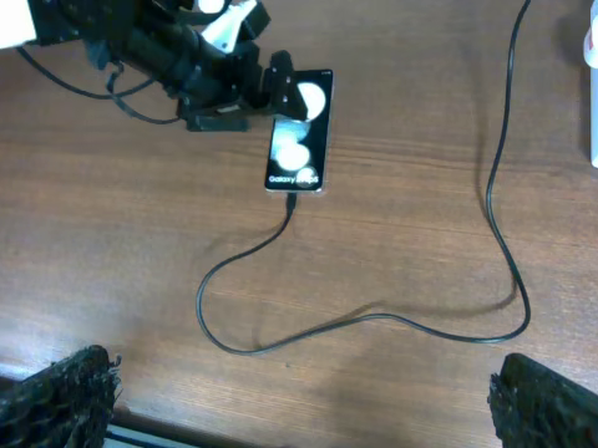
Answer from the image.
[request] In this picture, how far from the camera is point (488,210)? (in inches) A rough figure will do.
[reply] Point (488,210) sits about 16 in away.
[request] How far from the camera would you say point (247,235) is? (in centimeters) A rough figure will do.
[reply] About 48 cm.
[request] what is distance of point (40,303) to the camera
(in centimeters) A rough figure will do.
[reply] Around 52 cm.
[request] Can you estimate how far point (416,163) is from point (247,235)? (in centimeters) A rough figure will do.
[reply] Looks like 21 cm.
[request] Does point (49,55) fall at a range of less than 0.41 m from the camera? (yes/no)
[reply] No
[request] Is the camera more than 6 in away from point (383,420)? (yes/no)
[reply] Yes
